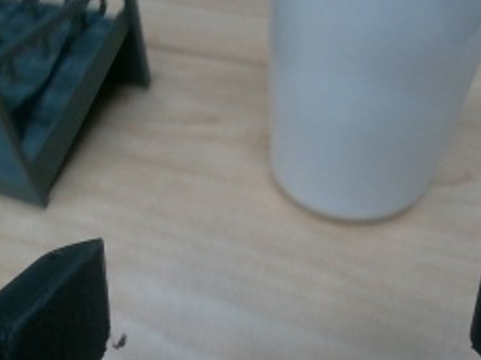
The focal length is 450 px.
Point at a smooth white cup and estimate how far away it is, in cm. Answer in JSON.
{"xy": [375, 55], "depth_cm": 12.2}
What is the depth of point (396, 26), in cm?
11.5
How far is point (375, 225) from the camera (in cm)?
17.5
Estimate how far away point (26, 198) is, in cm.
18.4
